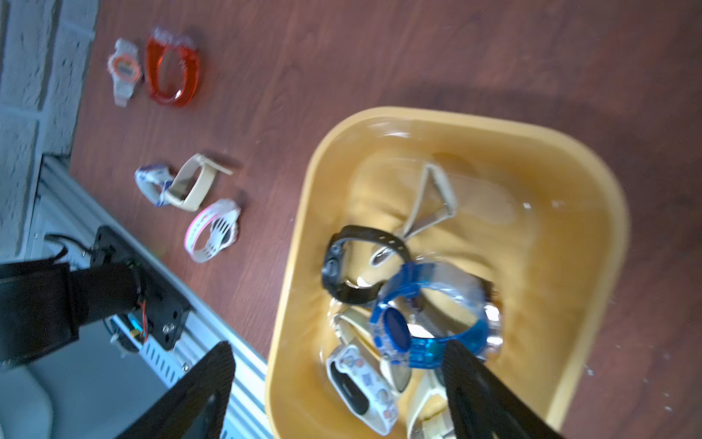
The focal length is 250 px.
Prompt: If the beige watch at (x=184, y=198) is ranked as more distant from the camera than the blue watch at (x=410, y=351), is that ranking wrong or correct?
A: correct B: wrong
Response: A

Prompt: With x set to the blue watch at (x=410, y=351)'s center column, would img[:, :x] contain the beige watch at (x=184, y=198)'s center?
A: yes B: no
Response: A

Prompt: When the wrist drifts right in the image from above the beige watch at (x=184, y=198), is it going away from or toward the blue watch at (x=410, y=351)?
A: away from B: toward
Response: B

Prompt: If a depth image from this camera shows near things brighter, would the blue watch at (x=410, y=351) appear darker than the beige watch at (x=184, y=198)?
A: yes B: no
Response: B

